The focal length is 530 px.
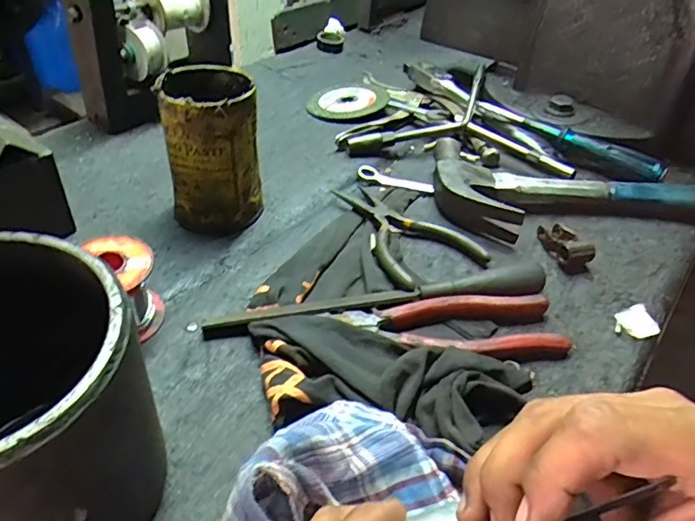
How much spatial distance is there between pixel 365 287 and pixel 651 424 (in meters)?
0.244

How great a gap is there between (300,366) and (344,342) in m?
0.034

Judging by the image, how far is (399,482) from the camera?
27.5 cm

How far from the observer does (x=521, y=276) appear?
0.396 metres

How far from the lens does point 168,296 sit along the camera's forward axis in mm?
389

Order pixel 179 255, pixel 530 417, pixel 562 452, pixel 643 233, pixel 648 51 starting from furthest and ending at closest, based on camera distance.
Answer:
1. pixel 648 51
2. pixel 643 233
3. pixel 179 255
4. pixel 530 417
5. pixel 562 452

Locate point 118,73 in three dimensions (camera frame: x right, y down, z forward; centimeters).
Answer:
(-23.1, -18.9, 53.5)

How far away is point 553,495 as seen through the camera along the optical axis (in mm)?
183

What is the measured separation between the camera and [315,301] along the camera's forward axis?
1.265 ft

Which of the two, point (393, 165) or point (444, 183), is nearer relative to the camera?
point (444, 183)

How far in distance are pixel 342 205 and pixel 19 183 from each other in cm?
25.6

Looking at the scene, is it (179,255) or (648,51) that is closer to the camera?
(179,255)

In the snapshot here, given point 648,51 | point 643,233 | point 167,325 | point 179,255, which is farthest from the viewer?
point 648,51

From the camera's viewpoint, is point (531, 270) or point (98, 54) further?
point (98, 54)

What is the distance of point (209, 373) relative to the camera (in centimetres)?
34.1

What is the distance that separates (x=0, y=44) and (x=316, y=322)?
2.710 m

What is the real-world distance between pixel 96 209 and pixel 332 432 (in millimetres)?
314

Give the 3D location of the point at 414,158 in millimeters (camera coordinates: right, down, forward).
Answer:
(73, -110, 573)

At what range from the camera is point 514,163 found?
0.552 meters

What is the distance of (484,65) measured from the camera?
2.294ft

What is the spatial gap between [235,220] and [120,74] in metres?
0.229

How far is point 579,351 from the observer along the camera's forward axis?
1.223 feet

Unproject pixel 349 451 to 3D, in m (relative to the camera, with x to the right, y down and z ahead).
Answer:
(0.001, 0.097, 0.271)
